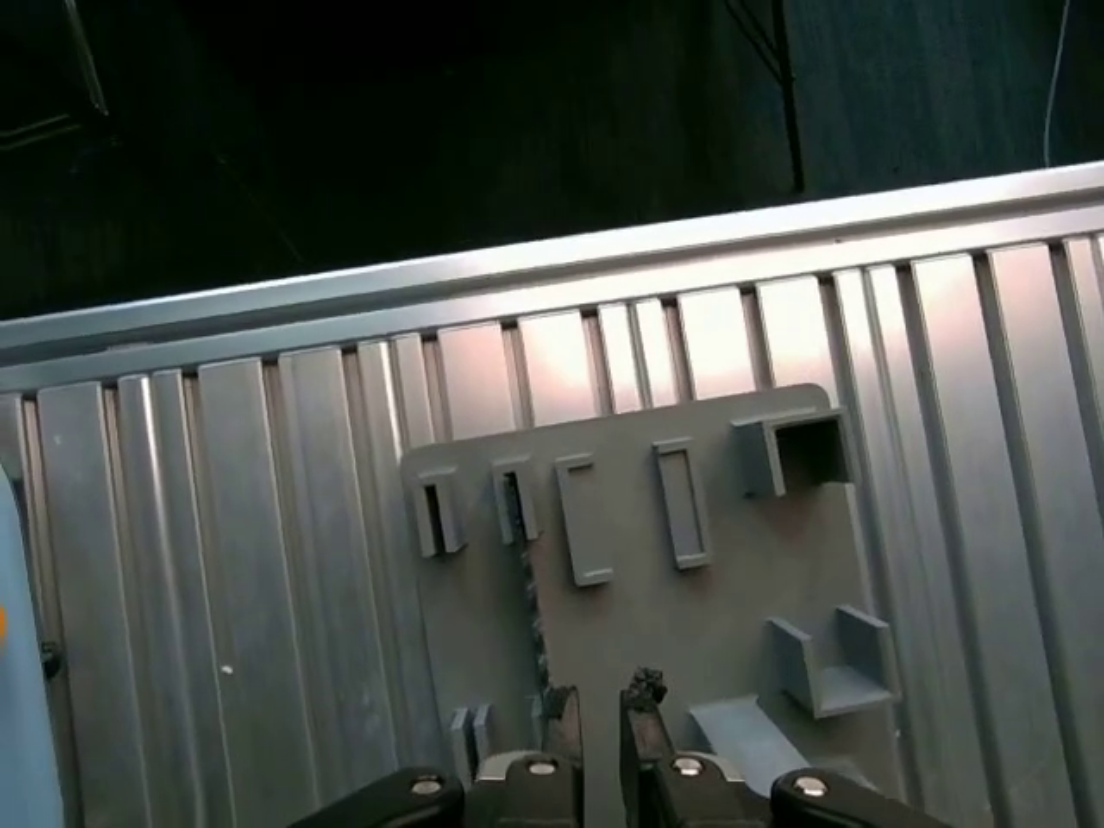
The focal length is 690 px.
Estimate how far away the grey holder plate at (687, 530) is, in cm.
32.8
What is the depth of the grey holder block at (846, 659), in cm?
30.7
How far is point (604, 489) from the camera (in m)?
0.325
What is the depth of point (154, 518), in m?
0.328
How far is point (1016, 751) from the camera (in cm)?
32.8
